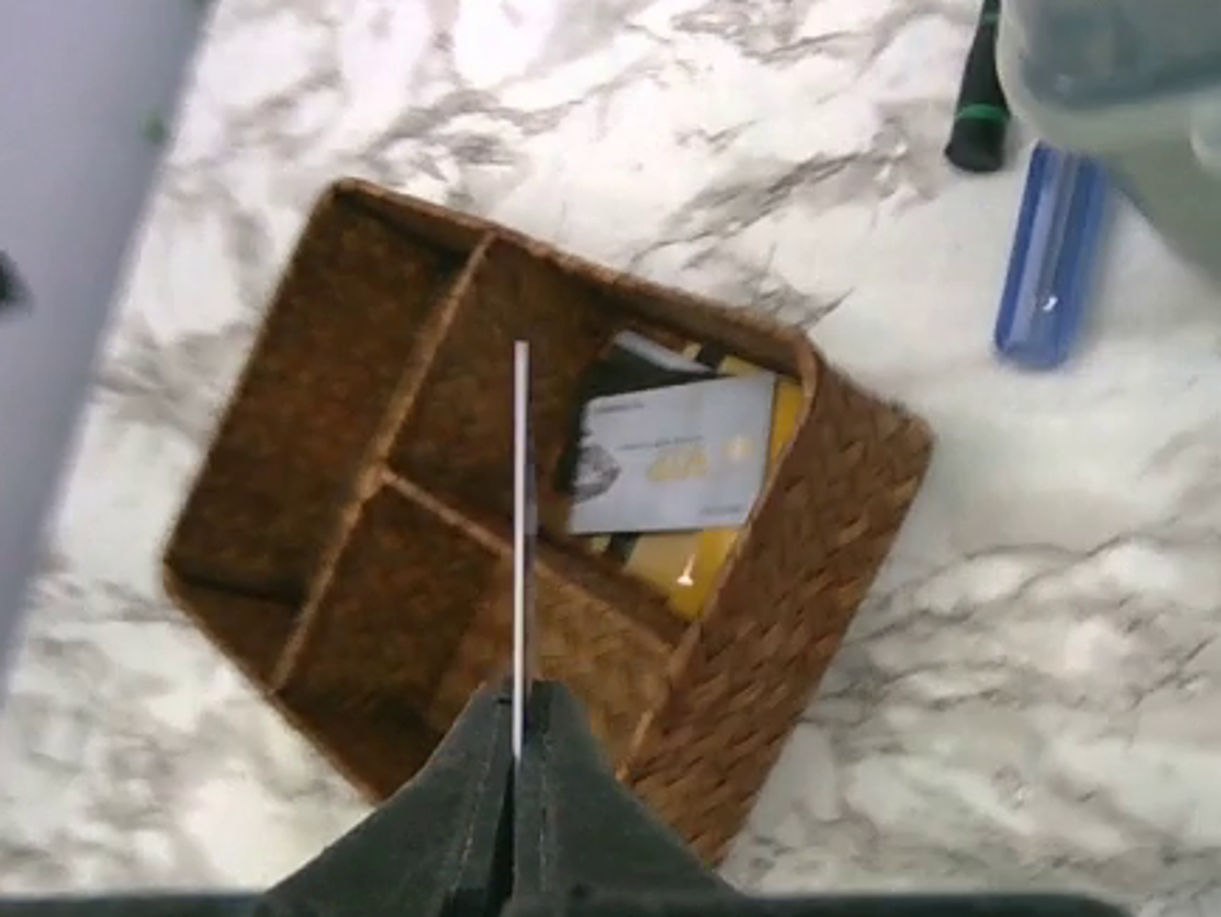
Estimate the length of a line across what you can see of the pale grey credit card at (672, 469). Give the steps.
Real size ~ 5.5 cm
Opposite edges: (669, 386), (675, 530)
Size in the image = sqrt((675 - 669)**2 + (530 - 386)**2) = 144 px
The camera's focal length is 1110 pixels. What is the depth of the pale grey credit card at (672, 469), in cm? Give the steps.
Distance = focal length * real size / size in the image = 1110 * 5.5 / 144 = 42.4 cm
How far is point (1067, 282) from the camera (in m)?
0.32
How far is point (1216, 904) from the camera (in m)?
0.28
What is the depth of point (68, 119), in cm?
72.0
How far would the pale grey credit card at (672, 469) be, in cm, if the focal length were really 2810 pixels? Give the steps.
Distance = focal length * real size / size in the image = 2810 * 5.5 / 144 = 107.3 cm
